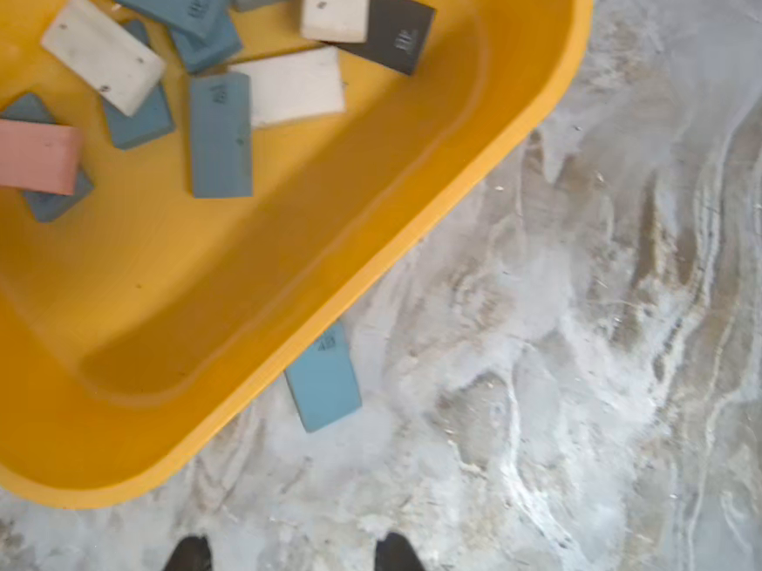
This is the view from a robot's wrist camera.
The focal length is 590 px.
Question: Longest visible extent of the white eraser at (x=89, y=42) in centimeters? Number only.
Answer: 4.7

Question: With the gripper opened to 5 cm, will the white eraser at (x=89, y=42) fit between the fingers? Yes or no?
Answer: Yes

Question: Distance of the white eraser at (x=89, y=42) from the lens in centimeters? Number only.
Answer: 22.7

